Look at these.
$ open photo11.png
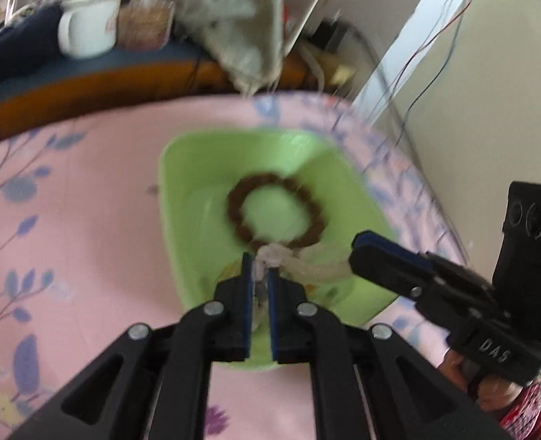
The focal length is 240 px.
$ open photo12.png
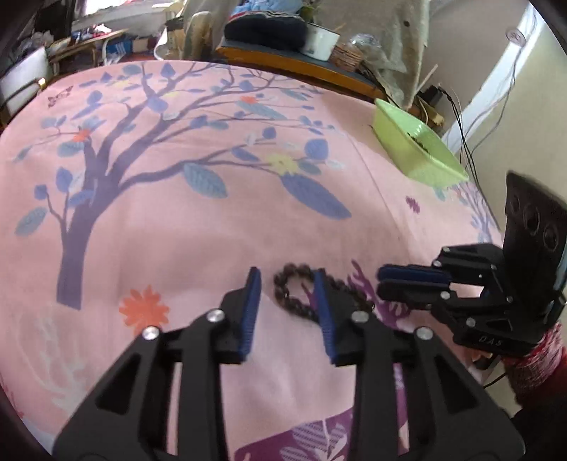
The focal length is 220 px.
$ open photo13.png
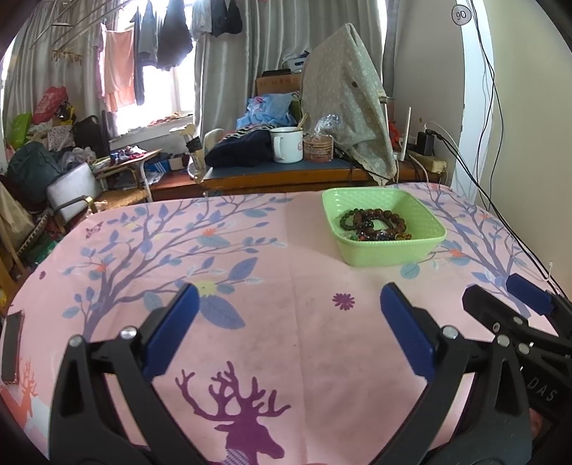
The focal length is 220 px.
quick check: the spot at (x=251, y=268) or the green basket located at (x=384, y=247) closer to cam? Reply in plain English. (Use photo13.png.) Of the spot at (x=251, y=268) and the green basket located at (x=384, y=247), nearest the camera position is the green basket located at (x=384, y=247).
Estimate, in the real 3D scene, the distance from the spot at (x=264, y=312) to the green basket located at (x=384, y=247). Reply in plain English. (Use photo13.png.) From the spot at (x=264, y=312) to the green basket located at (x=384, y=247) it is 16.2 centimetres.
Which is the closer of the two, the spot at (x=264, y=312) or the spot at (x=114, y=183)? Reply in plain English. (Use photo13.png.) Of the spot at (x=264, y=312) and the spot at (x=114, y=183), the one in front from the camera's view is the spot at (x=264, y=312).
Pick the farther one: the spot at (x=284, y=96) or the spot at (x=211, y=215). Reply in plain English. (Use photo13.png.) Of the spot at (x=284, y=96) and the spot at (x=211, y=215), the more distant from the viewpoint is the spot at (x=284, y=96).
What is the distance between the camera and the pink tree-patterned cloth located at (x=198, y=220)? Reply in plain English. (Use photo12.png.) The camera is separated from the pink tree-patterned cloth located at (x=198, y=220) by 14.3 centimetres.
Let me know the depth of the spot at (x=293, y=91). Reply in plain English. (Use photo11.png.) The spot at (x=293, y=91) is at a depth of 37.0 centimetres.
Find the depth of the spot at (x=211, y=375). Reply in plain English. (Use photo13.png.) The spot at (x=211, y=375) sits 17.2 centimetres from the camera.
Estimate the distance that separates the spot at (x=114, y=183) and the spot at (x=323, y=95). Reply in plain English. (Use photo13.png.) Measured point to point, the spot at (x=114, y=183) and the spot at (x=323, y=95) are 182.5 centimetres apart.
